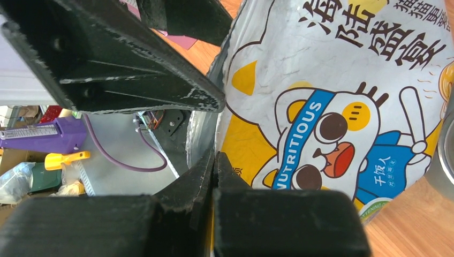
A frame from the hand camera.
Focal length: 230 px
the cat-print bag located at <338, 70> along-axis offset from the gripper tips: 5.4 cm
left/right shift for the cat-print bag located at <338, 70>: right: 8.7 cm
